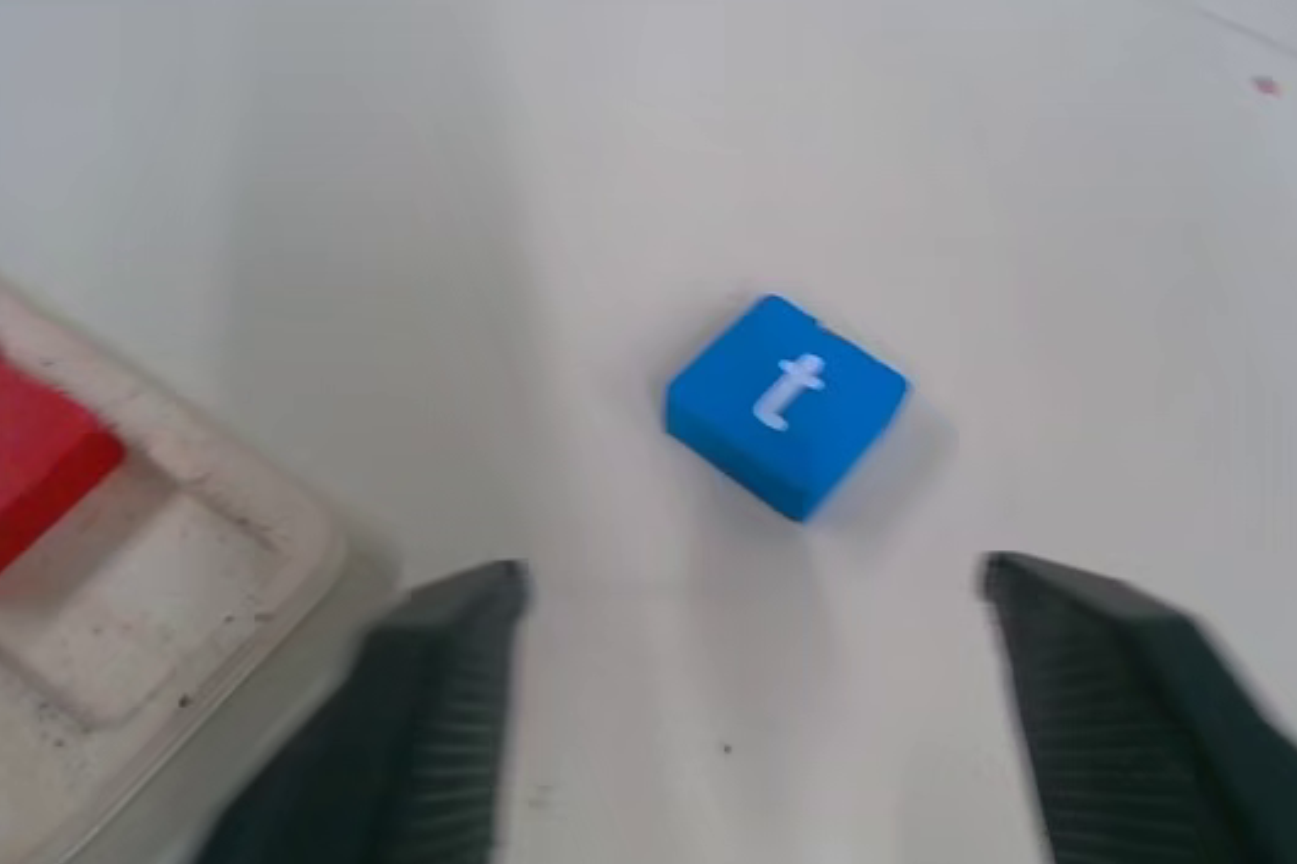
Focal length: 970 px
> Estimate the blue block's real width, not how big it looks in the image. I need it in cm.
3.2 centimetres.
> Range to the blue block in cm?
16.3 centimetres.
